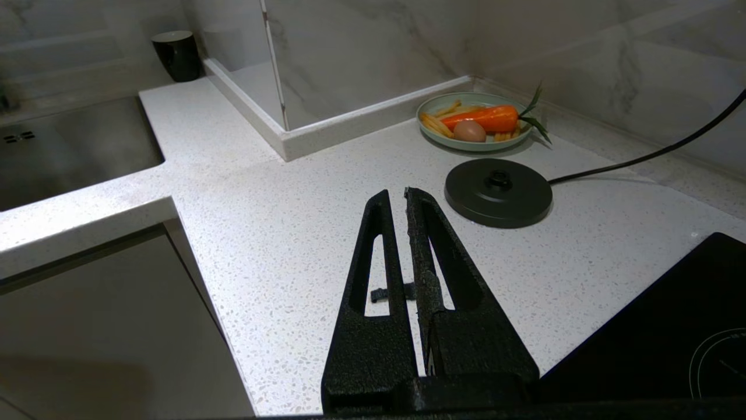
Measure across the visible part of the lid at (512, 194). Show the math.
Real size: about 13.7 cm
Edge pixels: (445, 186), (552, 200)
Size in the image = sqrt((552 - 445)^2 + (200 - 186)^2) = 108 px
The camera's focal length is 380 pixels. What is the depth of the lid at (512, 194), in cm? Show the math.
Distance = focal length * real size / size in the image = 380 * 13.7 / 108 = 48.2 cm
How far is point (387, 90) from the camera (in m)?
0.67
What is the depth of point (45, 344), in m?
0.58
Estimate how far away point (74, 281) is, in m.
0.55
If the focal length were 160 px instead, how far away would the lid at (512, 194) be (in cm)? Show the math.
Distance = focal length * real size / size in the image = 160 * 13.7 / 108 = 20.3 cm
